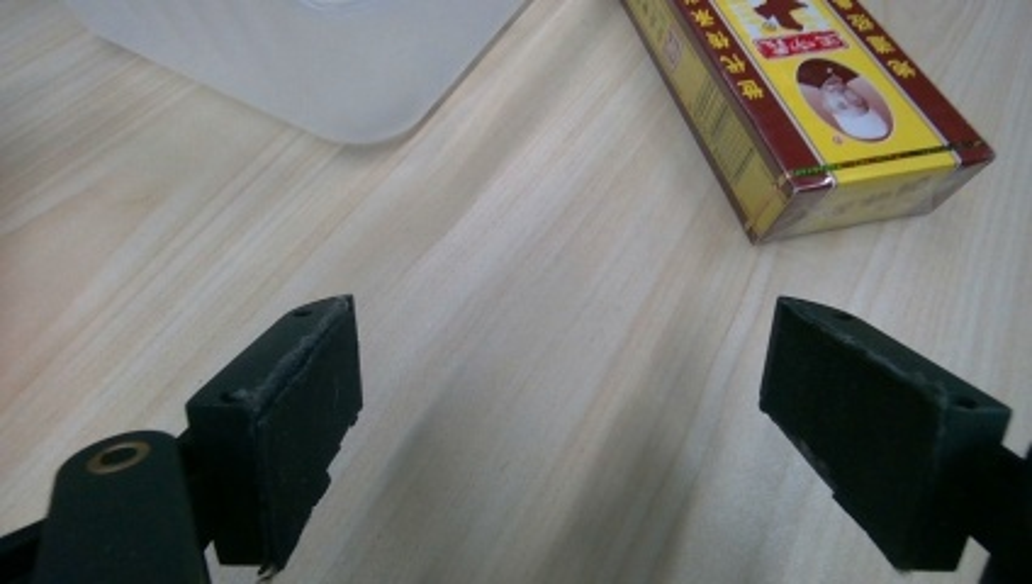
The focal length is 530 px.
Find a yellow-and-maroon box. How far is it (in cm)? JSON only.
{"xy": [840, 144], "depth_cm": 13.4}
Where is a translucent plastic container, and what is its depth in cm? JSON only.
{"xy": [346, 66], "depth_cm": 12.5}
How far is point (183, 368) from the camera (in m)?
0.13
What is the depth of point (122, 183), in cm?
15.2
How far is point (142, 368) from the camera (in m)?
0.13
